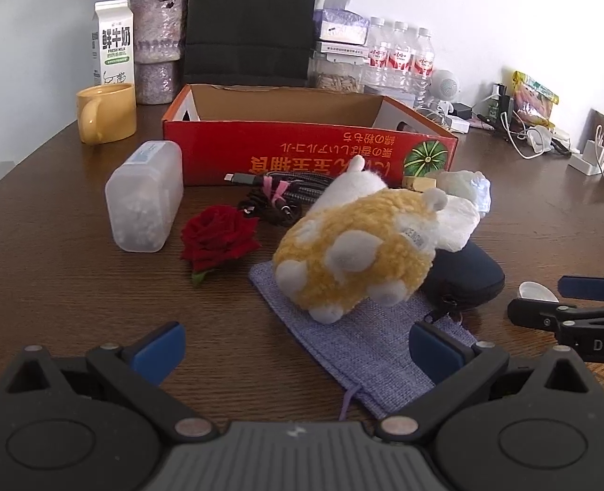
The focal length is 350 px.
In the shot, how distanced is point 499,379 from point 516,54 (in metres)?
1.076

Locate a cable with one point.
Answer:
(277,197)

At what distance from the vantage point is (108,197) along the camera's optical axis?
0.736 ft

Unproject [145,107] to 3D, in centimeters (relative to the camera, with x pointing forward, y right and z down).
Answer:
(64.0, -32.6, -28.5)

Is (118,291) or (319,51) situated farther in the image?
(319,51)

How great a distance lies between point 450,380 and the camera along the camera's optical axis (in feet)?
0.248

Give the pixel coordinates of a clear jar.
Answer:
(144,202)

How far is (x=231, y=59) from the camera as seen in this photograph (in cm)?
63.2

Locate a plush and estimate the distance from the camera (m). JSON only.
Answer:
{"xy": [357, 248], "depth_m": 0.156}

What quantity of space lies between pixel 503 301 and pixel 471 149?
0.479 meters

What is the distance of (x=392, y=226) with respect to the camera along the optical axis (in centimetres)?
15.4

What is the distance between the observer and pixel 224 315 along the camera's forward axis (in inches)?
8.47

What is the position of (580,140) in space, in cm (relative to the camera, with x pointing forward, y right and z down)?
(95.5, 103.3, -38.2)

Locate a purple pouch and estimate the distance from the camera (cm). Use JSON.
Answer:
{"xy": [360, 342], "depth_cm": 20.3}

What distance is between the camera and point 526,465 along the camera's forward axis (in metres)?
0.042

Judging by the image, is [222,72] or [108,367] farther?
[222,72]

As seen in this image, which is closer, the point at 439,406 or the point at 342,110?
the point at 439,406

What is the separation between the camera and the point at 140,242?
247mm

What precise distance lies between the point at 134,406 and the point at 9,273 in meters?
0.249

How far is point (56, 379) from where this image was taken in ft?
0.218

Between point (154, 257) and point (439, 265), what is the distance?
0.207m

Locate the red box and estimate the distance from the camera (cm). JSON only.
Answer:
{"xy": [300, 149], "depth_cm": 34.8}
